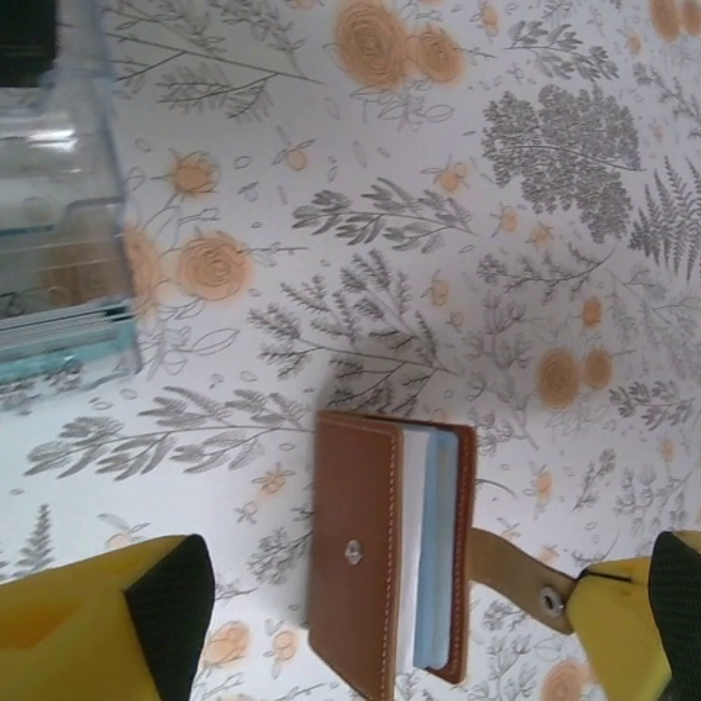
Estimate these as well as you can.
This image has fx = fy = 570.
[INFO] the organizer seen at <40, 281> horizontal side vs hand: Left.
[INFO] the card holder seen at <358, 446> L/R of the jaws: Left.
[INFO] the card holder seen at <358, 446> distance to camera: 224 mm.
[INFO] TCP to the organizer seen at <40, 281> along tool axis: 125 mm.
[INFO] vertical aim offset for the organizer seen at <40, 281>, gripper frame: Up: 6 mm.
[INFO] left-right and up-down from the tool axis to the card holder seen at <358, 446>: Left: 26 mm, then down: 60 mm.
